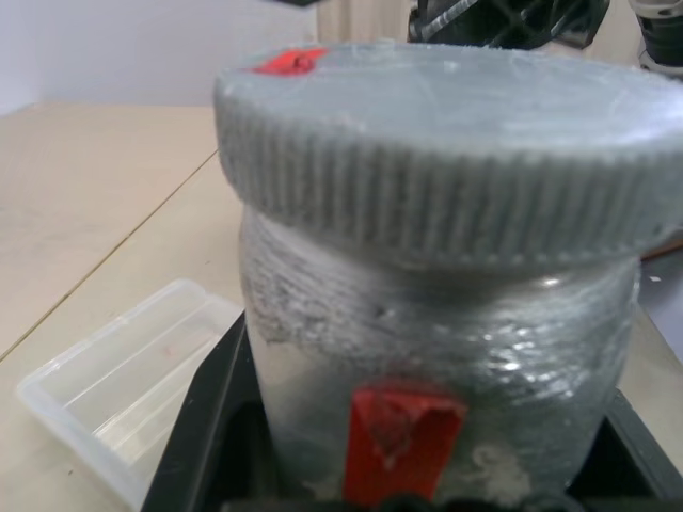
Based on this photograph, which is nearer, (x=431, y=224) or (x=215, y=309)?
(x=431, y=224)

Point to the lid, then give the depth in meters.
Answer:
[447,140], 0.044 meters

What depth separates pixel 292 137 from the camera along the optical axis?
0.048 m

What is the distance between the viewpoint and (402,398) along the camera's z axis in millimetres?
55

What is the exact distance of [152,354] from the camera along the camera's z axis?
0.231m

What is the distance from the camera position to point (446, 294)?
53 mm

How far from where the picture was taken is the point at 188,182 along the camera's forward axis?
422 millimetres

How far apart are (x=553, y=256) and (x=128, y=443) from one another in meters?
0.205

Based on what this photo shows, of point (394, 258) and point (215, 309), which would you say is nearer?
point (394, 258)

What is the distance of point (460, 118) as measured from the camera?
5.1cm

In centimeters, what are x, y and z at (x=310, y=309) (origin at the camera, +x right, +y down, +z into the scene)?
(-0.4, 0.7, 5.8)

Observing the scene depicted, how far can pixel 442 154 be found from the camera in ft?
0.144

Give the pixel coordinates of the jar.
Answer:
(428,352)

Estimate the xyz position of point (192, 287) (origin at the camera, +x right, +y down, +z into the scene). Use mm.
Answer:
(-99, 20, 278)

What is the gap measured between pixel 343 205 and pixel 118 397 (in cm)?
21.1

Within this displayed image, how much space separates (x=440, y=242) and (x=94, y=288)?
300mm

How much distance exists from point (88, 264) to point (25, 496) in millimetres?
177

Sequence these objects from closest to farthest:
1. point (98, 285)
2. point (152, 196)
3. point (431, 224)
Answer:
point (431, 224) < point (98, 285) < point (152, 196)

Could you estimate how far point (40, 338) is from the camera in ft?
0.812
